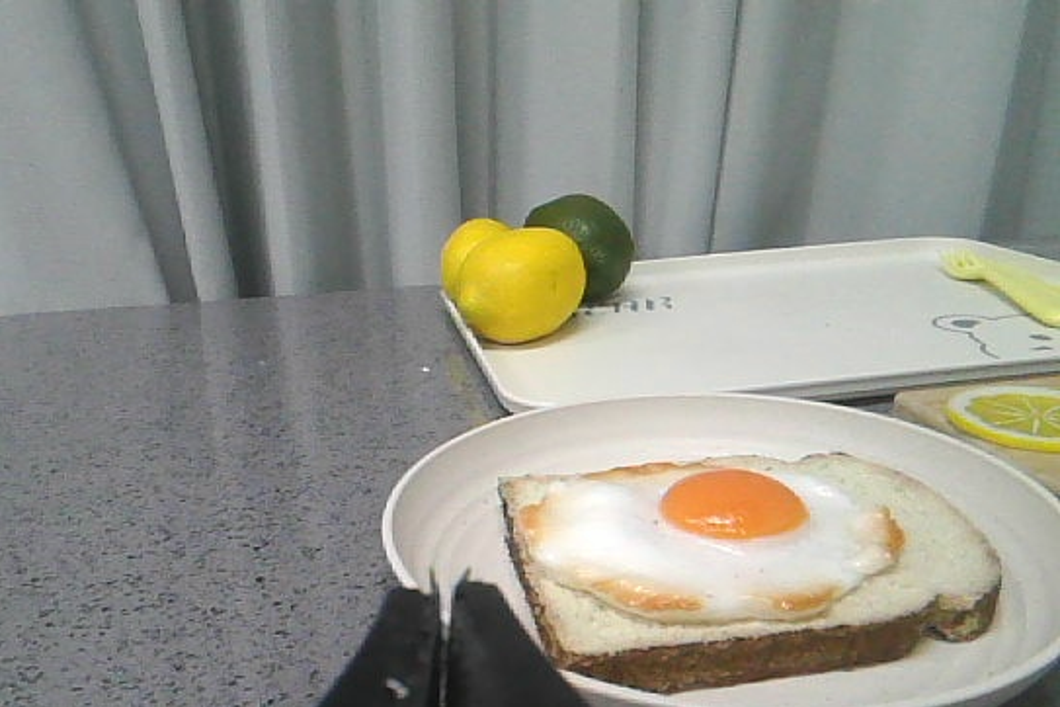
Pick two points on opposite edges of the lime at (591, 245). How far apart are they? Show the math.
True span ≈ 6.7 cm
Edge pixels: (558, 200), (620, 285)
Span in pixels = √((620 − 558)² + (285 − 200)²) = 105 px
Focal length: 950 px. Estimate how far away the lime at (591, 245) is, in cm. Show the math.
Depth = focal length × true span / span in pixels = 950 × 6.7 / 105 = 60.6 cm
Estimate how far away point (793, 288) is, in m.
0.623
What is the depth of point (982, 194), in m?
0.750
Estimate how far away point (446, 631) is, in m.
0.118
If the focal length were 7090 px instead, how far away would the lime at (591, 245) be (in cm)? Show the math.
Depth = focal length × true span / span in pixels = 7090 × 6.7 / 105 = 452.4 cm
